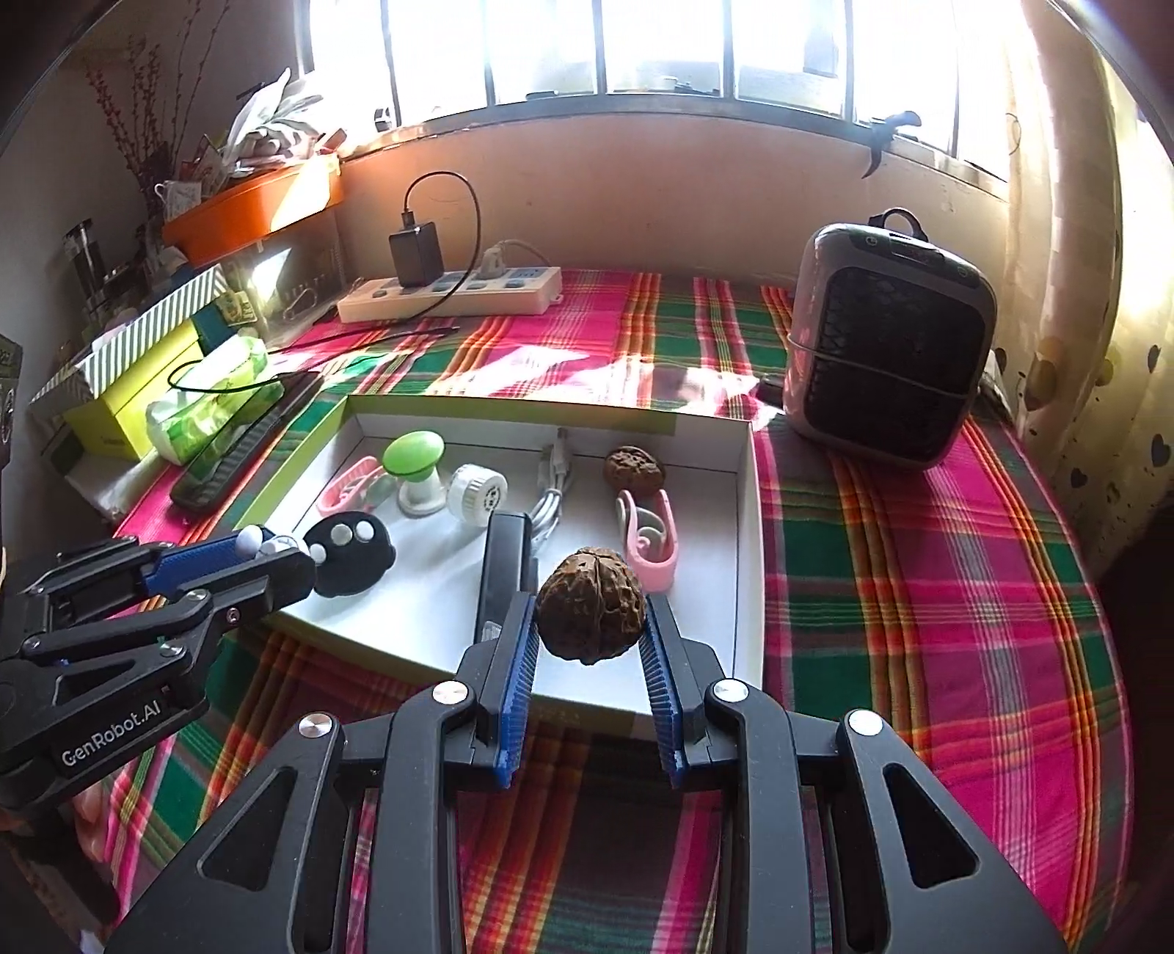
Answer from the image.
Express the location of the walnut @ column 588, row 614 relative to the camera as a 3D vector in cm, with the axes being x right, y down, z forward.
(0.1, 2.8, 10.2)
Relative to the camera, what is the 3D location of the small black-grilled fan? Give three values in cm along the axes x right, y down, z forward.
(15.5, -8.6, 17.3)
